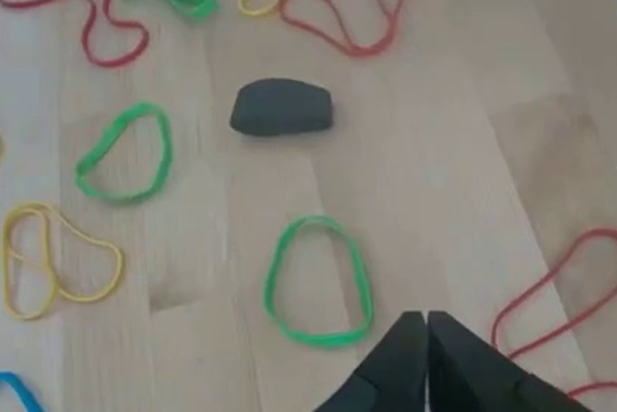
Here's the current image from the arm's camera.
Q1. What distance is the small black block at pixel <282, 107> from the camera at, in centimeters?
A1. From where the picture was taken, the small black block at pixel <282, 107> is about 24.8 cm away.

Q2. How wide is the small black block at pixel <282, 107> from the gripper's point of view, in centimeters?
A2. The width of the small black block at pixel <282, 107> is 2.7 cm.

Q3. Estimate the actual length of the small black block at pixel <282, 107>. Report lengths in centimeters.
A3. The estimated length of the small black block at pixel <282, 107> is 5.0 cm.

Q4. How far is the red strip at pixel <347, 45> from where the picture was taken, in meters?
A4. The red strip at pixel <347, 45> sits 0.277 m from the camera.

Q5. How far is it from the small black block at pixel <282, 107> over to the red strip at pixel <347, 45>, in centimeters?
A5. The actual distance between the small black block at pixel <282, 107> and the red strip at pixel <347, 45> is close to 6.2 cm.

